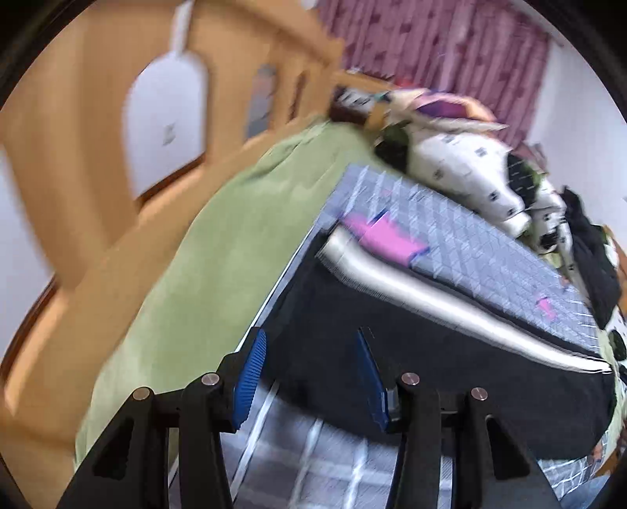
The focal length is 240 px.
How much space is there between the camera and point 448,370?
0.730ft

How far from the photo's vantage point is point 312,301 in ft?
0.798

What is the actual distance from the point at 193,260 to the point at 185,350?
10.1cm

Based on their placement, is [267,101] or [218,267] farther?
[267,101]

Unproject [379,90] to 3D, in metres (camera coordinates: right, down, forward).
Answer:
(0.268, -0.705, 0.717)

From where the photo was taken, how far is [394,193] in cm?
49.3

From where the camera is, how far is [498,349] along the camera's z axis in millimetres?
252

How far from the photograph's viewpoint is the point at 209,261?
0.783 ft

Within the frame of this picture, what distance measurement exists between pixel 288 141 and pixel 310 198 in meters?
0.246

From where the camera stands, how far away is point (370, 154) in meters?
0.697

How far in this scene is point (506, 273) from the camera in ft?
1.357

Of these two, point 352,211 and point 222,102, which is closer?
point 222,102

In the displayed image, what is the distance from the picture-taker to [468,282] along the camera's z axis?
349mm

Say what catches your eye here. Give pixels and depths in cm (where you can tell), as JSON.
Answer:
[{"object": "wooden bed rail", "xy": [98, 129]}, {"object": "green bedsheet", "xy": [220, 251], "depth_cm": 25.7}]

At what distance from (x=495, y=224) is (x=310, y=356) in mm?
675

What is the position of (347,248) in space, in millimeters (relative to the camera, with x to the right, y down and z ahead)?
(43, -26, 272)

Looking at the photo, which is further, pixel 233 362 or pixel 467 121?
pixel 467 121

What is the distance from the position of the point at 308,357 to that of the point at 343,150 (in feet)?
2.062
